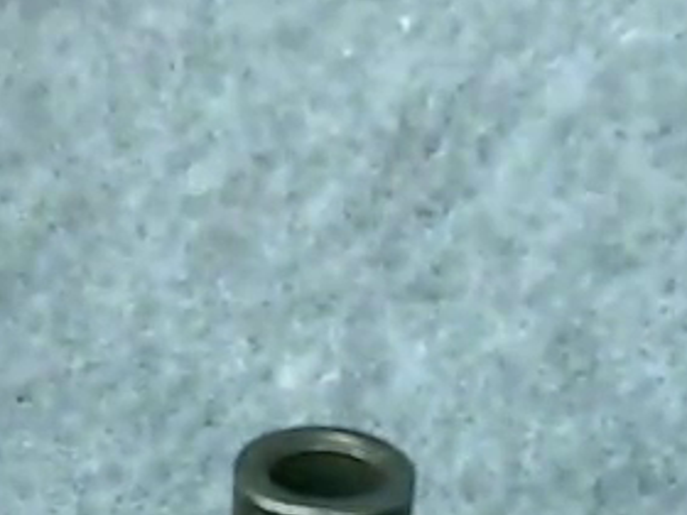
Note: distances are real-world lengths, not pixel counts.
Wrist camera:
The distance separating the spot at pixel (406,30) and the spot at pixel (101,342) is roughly 6.0 centimeters.
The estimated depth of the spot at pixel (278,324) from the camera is 14.9 centimeters.
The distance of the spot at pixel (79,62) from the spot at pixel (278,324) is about 4.6 centimeters.
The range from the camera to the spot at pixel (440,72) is 14.3 centimeters.
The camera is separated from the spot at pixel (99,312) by 15.7 centimeters.
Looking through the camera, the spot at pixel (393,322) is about 14.4 centimeters away.
